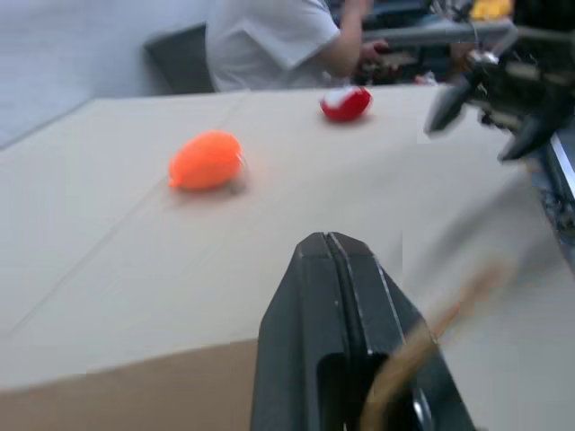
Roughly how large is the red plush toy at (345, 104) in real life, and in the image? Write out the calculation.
Real size ≈ 7.0 cm
Endpoints: (321, 104), (368, 104)
Size in pixels = 368 - 321 = 47 px
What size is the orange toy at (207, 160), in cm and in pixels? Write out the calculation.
Real size ≈ 8.1 cm
Endpoints: (172, 160), (241, 160)
Size in pixels = 241 - 172 = 69 px
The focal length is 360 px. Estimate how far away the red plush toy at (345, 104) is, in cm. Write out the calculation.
Depth = focal length · real size / size in pixels = 360 · 7.0 / 47 = 53.6 cm
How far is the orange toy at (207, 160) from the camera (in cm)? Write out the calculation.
Depth = focal length · real size / size in pixels = 360 · 8.1 / 69 = 42.3 cm
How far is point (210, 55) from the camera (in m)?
0.947
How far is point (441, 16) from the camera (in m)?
0.985
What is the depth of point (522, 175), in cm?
34.5
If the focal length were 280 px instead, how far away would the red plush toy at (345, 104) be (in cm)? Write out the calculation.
Depth = focal length · real size / size in pixels = 280 · 7.0 / 47 = 41.7 cm
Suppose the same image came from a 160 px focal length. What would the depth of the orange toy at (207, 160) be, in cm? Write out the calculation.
Depth = focal length · real size / size in pixels = 160 · 8.1 / 69 = 18.8 cm
